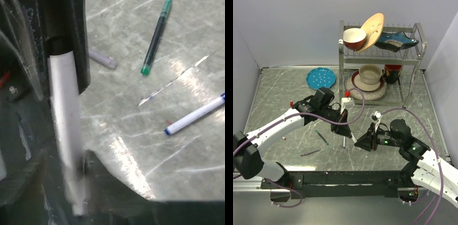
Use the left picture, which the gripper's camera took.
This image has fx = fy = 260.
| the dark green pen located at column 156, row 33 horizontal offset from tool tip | right 12 centimetres |
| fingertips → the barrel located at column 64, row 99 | 4 centimetres |
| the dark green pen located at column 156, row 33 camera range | 35 centimetres |
